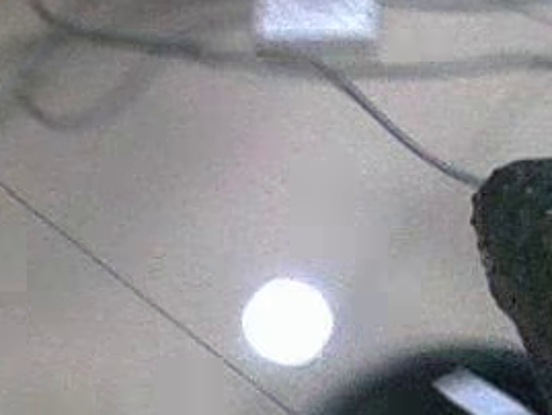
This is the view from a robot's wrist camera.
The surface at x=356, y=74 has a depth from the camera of 935mm.
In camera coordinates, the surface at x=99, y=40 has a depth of 981mm.
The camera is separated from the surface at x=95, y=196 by 871mm.
